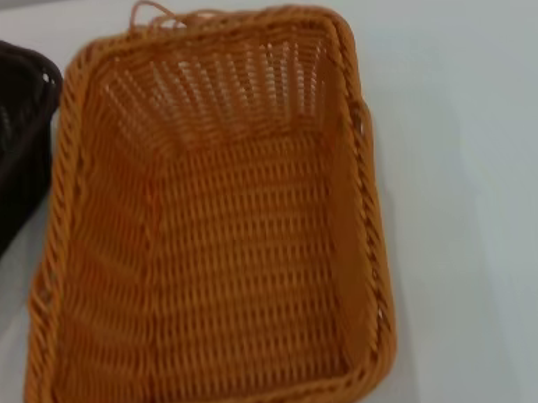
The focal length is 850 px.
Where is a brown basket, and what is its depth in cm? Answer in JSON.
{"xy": [209, 234], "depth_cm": 58.5}
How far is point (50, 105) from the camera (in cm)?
57.5
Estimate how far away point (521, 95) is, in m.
0.635
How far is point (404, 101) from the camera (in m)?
0.645
